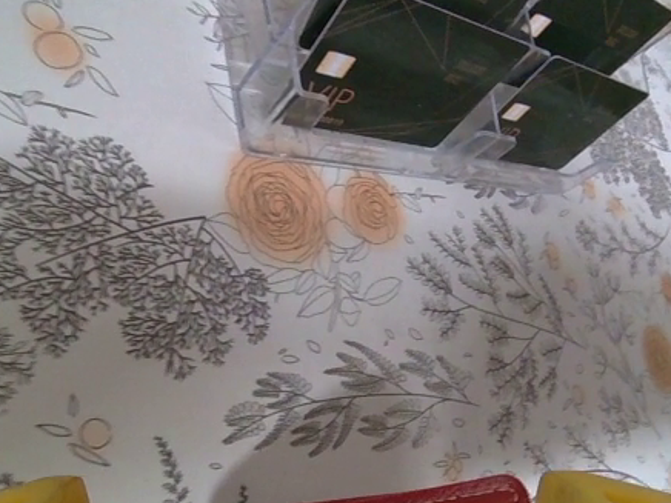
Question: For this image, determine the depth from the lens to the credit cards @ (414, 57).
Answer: ~20.1 cm.

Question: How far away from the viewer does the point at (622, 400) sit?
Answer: ~30.2 cm.

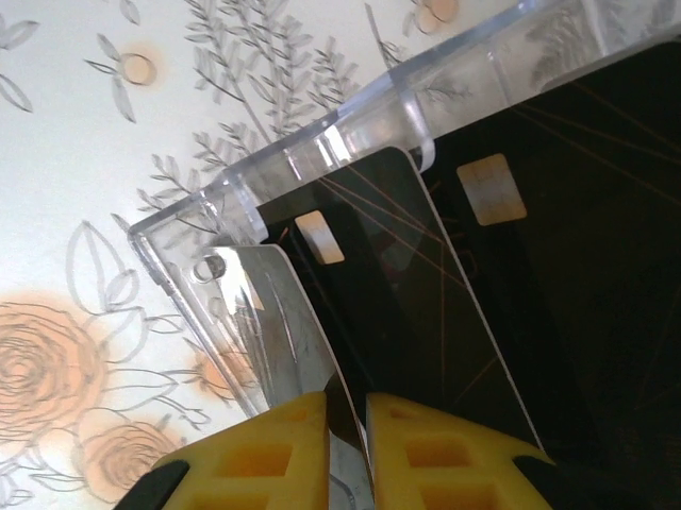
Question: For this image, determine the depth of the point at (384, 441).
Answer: ~6.9 cm.

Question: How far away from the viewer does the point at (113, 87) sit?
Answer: ~11.1 cm.

